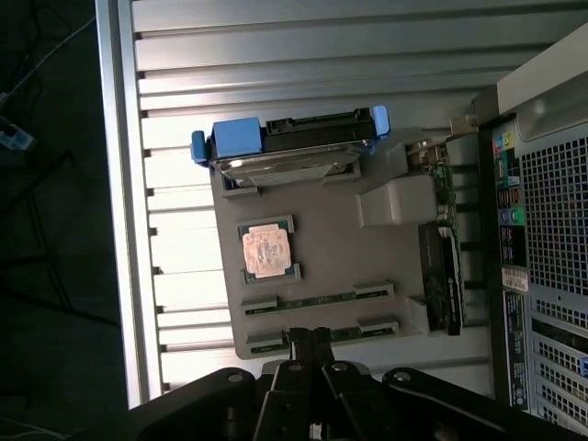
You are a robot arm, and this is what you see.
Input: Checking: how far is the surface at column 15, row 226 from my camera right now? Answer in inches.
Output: 45.8 inches
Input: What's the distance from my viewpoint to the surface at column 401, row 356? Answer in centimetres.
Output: 36.7 centimetres
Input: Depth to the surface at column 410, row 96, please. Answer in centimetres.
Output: 36.8 centimetres
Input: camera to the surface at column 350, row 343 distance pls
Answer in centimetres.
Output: 35.6 centimetres
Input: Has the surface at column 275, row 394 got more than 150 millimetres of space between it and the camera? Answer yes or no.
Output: no
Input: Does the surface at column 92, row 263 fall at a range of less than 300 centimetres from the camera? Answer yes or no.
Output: yes
